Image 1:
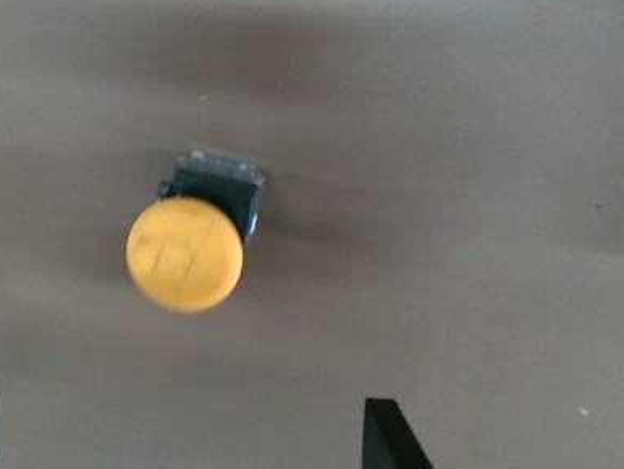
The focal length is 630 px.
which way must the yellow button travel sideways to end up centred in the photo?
right
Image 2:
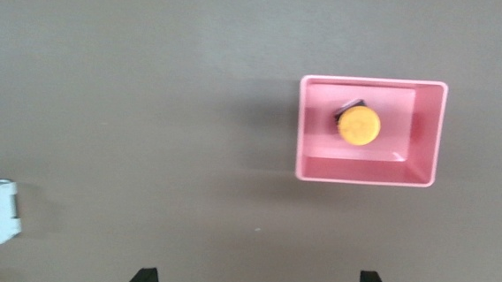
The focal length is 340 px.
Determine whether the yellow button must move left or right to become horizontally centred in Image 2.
left
